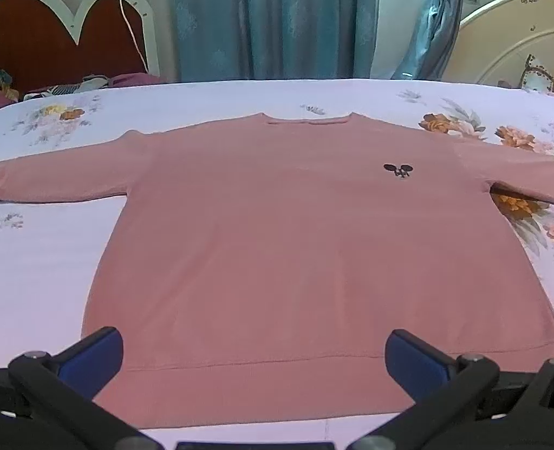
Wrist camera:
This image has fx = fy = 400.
Identify the one closer to the camera: the point at <287, 408> or the point at <443, 254>. Answer: The point at <287, 408>.
which is deeper the point at <234, 364> or the point at <158, 234> Answer: The point at <158, 234>.
Give the depth of the point at <216, 363> relative to the camera. Answer: ~30.3 cm.
Tell me the distance between the camera and the point at <139, 52>. Answer: ~155.4 cm.
Find the real distance, not the image one, between the point at <12, 209> and the point at <443, 254>. Answer: ~54.7 cm.
I need to know if the point at <12, 209> is closer than 34 cm to the camera. Answer: No.
Please determine how far apart the point at <216, 363> and the point at <234, 364> are. Answer: ~1.4 cm.
